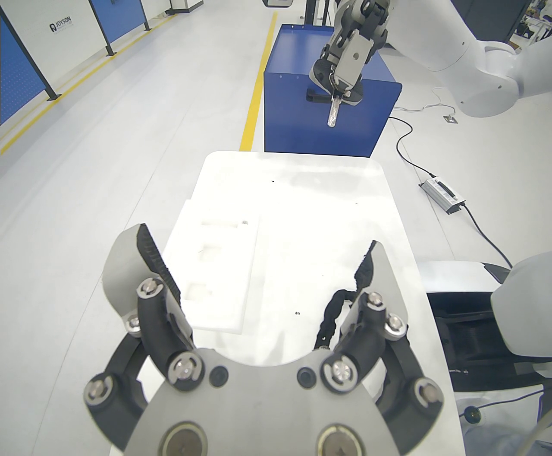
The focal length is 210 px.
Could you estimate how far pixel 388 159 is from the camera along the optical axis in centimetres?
165.5

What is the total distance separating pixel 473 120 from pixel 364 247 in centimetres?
275.0

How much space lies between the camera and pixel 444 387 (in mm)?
347

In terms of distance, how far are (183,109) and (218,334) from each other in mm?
2307

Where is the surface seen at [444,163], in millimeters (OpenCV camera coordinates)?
(1486, -564, 1619)

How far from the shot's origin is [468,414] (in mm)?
483

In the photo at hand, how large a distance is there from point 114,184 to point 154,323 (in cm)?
180.3

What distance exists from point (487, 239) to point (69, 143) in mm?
3408

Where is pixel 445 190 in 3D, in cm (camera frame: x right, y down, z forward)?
(123.8, -27.9, 134.9)

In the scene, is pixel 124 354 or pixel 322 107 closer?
pixel 124 354

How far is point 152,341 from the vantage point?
0.070m

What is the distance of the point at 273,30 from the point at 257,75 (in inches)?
84.79

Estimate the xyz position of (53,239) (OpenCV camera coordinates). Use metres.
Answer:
(-1.344, 0.047, 1.231)

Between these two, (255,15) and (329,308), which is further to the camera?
(255,15)

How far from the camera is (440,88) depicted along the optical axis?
2.396 meters

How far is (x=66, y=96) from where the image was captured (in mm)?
2373

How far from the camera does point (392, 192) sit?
1.447 m

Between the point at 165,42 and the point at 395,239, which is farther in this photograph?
the point at 165,42

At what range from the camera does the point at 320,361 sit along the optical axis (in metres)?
0.062

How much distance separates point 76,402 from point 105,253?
2.385ft

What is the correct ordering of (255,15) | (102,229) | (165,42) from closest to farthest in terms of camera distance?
(102,229)
(165,42)
(255,15)

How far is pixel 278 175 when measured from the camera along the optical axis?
2.169ft

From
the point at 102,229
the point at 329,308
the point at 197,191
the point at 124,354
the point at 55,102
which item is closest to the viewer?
the point at 124,354
